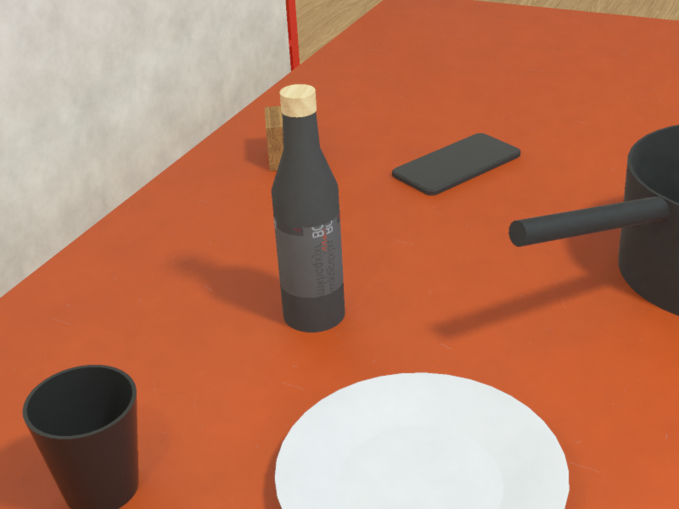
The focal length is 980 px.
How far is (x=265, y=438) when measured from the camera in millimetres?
801

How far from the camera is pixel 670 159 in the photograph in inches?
39.78

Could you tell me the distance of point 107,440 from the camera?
69.4 centimetres

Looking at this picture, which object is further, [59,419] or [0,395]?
[0,395]

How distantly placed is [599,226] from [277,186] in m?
0.279

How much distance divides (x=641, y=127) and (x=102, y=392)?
0.804m

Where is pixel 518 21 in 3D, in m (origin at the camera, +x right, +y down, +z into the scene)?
(0.294, -0.384, 1.608)

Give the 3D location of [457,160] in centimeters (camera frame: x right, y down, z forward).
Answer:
(14.3, -11.4, 118.2)

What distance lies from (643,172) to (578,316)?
7.16 inches

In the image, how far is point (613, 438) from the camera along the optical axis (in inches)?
30.80

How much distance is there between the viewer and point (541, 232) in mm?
794

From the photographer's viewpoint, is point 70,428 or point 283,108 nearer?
point 70,428

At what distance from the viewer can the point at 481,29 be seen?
5.203 feet

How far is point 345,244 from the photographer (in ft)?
3.438

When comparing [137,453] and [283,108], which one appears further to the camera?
[283,108]

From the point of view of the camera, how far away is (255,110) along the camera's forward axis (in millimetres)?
1355

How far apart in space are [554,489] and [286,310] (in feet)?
1.039
